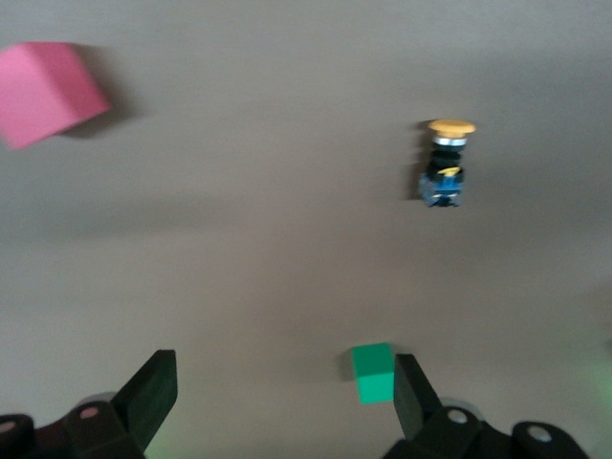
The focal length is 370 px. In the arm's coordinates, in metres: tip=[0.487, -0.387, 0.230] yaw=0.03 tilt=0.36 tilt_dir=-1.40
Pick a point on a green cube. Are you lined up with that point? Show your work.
Green cube: pixel (373, 359)
Where the gripper would land: (285, 193)
Offset right in the picture ≈ 0.101 m
Offset up in the picture ≈ -0.217 m
Picture right, in the arm's axes = (cos(yaw), sin(yaw)) = (cos(0.03), sin(0.03)) = (1.000, 0.030)
Picture up, in the arm's axes = (-sin(yaw), cos(yaw)) = (-0.030, 1.000)
Move = offset right × picture right + offset up × picture up = 0.101 × (1.000, 0.030) + (-0.217) × (-0.030, 1.000) = (0.108, -0.214) m
New position = tip + move = (0.487, -0.387) + (0.108, -0.214) = (0.595, -0.601) m
Distance to move = √(0.108² + (-0.214)²) = 0.240 m
Lined up (within 0.02 m)? 0.240 ≥ 0.02, so no
